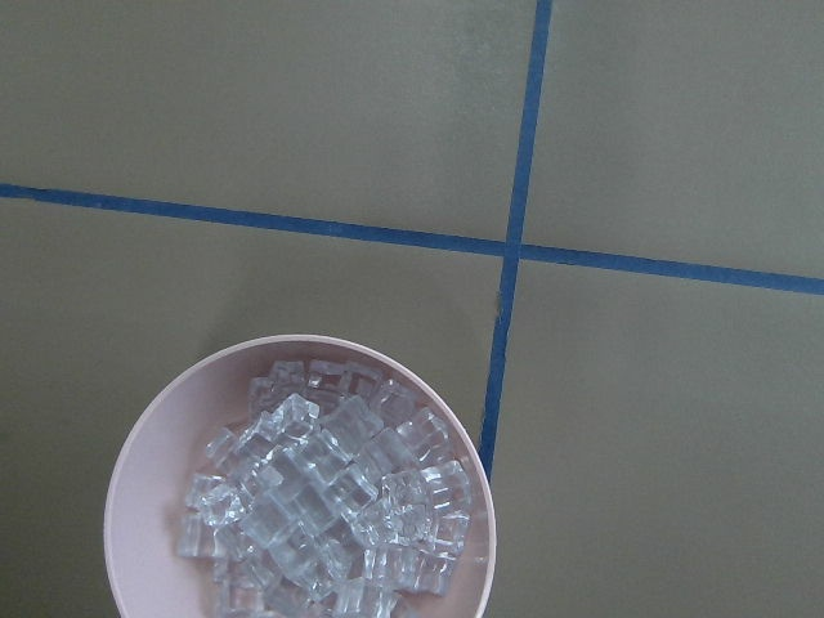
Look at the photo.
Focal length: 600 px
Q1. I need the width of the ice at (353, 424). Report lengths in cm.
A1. About 3 centimeters, judging by the image.

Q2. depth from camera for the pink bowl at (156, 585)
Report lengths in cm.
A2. The depth is 33 centimeters.

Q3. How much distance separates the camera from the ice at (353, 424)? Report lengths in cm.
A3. It's roughly 34 centimeters from the lens.

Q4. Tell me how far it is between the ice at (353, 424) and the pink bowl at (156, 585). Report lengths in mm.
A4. ~141 millimeters

